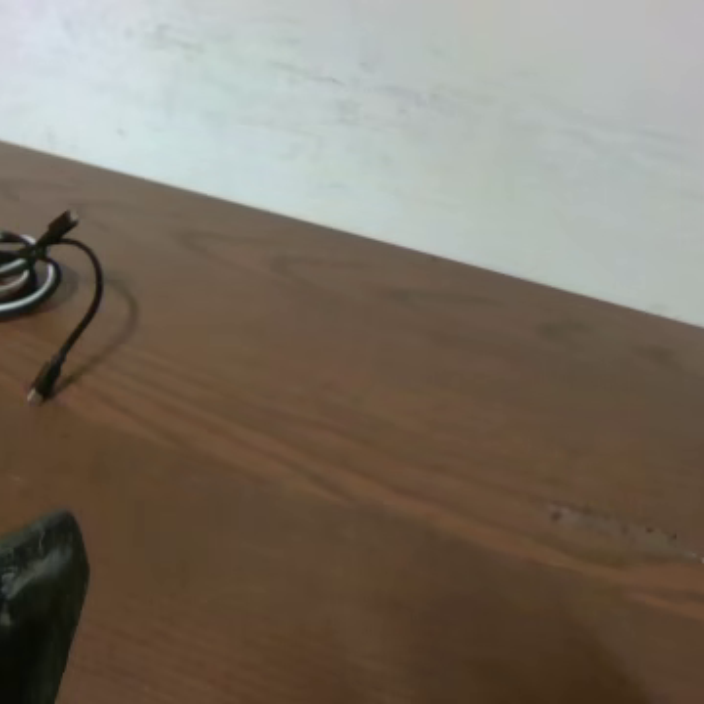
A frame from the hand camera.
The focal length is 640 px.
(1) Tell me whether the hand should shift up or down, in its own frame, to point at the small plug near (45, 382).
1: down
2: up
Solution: 1
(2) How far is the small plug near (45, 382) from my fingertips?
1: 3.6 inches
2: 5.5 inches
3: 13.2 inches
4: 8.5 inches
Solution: 3
